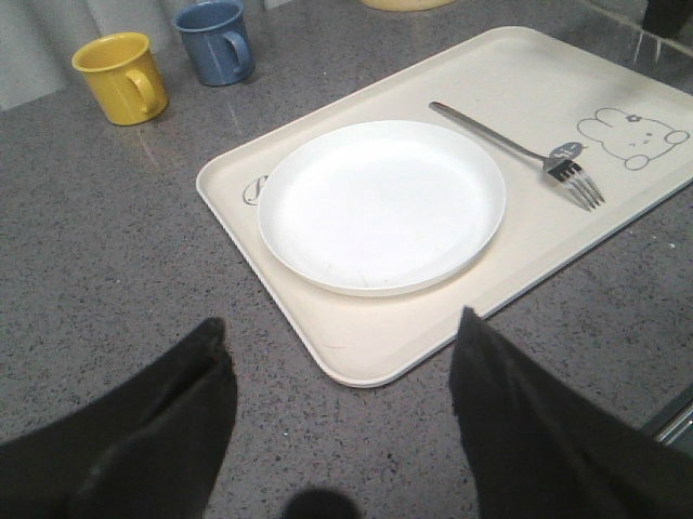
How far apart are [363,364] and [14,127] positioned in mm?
497

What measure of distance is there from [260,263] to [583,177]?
0.802 feet

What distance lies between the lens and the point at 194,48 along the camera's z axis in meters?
0.555

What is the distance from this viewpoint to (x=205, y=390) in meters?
0.092

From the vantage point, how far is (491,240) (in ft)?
1.222

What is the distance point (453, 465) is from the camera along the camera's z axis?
0.274m

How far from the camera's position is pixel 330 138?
45.4 cm

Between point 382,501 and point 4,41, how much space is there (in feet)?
1.988

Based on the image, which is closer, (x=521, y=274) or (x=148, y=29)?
(x=521, y=274)

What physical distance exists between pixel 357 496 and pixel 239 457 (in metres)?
0.069

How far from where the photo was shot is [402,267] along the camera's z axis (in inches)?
14.35

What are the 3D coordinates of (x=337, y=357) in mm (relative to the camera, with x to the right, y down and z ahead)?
(-6, 75, 325)

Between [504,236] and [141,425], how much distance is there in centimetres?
33.2

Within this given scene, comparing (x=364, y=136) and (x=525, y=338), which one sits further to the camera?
(x=364, y=136)

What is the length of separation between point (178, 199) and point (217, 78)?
183 millimetres

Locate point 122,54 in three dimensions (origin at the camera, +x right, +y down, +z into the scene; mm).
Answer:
(-229, -185, 546)

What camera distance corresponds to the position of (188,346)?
94mm

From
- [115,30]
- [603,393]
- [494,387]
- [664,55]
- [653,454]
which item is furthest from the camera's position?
[115,30]

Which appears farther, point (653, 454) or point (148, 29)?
point (148, 29)

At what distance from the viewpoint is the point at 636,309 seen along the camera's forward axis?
1.053 feet

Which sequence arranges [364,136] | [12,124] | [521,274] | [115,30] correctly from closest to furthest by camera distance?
[521,274] < [364,136] < [12,124] < [115,30]

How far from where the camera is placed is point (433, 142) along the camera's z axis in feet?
1.454

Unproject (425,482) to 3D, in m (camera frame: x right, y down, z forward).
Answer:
(0.039, 0.125, 0.270)
